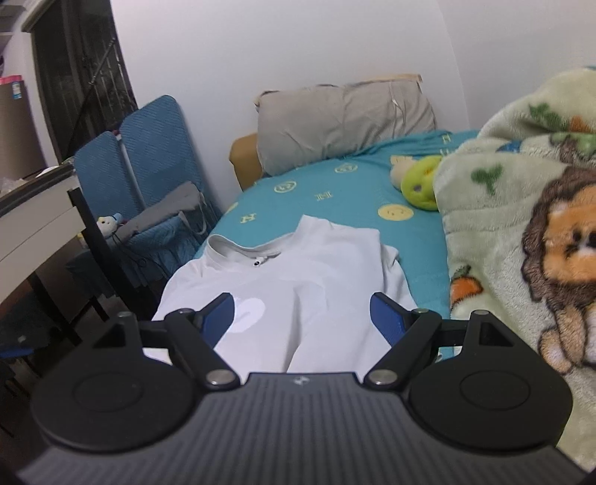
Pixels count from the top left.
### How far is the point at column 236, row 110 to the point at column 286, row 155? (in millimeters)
370

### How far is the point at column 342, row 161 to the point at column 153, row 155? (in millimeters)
902

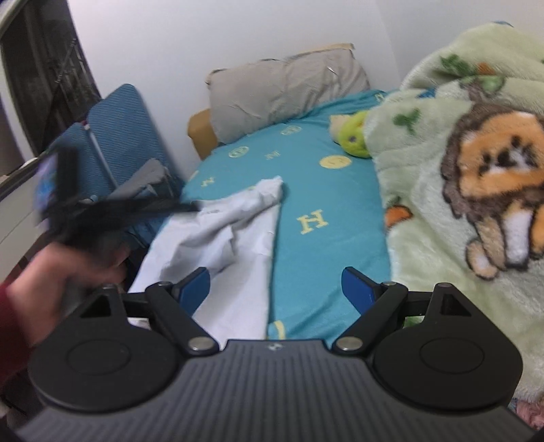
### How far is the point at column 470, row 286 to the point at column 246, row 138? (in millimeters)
927

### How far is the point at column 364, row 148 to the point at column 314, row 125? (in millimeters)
359

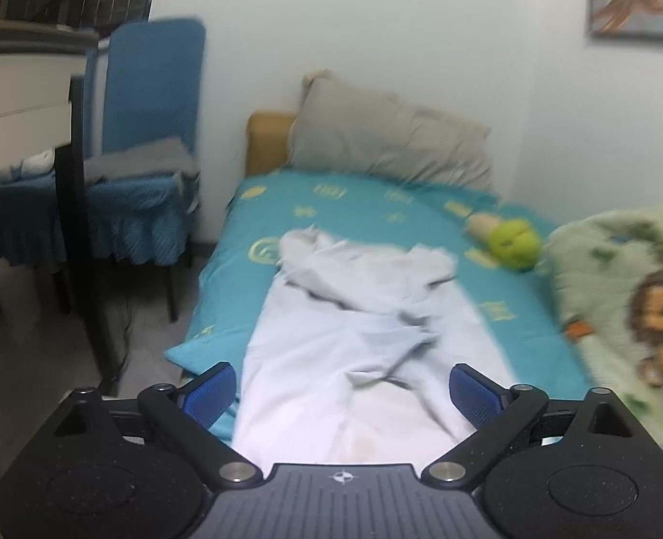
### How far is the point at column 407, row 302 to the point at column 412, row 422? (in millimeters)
164

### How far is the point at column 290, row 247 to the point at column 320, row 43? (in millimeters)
928

